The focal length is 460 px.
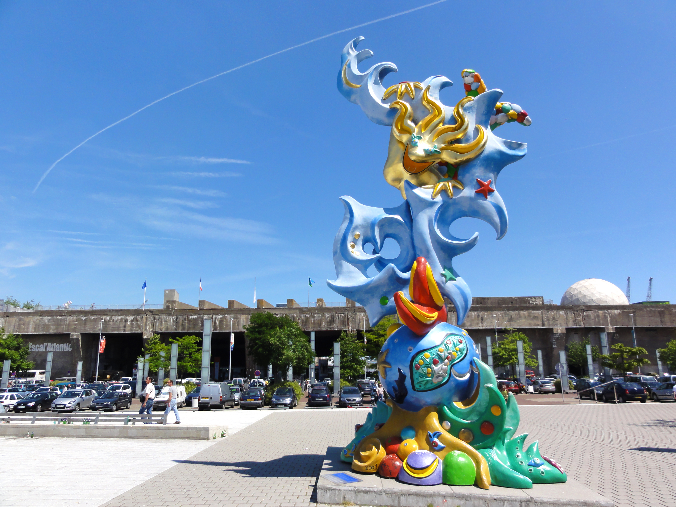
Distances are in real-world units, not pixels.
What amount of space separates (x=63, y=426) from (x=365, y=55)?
15.9 meters

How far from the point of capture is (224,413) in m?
25.2

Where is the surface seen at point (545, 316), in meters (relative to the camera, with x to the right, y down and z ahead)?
(24.73, 7.49, 54.41)

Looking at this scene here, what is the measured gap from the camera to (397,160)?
404 inches

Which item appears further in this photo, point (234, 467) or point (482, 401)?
point (234, 467)

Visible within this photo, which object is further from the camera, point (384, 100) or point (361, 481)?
point (384, 100)

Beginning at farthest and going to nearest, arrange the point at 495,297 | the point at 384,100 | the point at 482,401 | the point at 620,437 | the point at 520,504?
the point at 495,297
the point at 620,437
the point at 384,100
the point at 482,401
the point at 520,504

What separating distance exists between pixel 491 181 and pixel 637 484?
268 inches

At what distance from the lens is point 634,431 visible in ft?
55.7

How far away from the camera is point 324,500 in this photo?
748 centimetres

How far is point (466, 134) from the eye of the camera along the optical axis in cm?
985

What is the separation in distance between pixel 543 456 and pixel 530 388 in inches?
1414

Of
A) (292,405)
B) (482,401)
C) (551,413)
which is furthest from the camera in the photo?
(292,405)

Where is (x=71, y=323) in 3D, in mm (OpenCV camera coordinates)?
(-31923, 8380, 54719)

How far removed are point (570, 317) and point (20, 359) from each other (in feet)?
210

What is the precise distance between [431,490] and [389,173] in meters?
6.43

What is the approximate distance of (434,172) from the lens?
10.0m

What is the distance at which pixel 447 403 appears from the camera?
8.49m

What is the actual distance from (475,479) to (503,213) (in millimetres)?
5143

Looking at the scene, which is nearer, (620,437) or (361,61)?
(361,61)

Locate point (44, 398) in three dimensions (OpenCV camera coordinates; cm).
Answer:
(-1942, 963, 3030)

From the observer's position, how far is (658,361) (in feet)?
174

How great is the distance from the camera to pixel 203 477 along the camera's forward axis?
967 cm
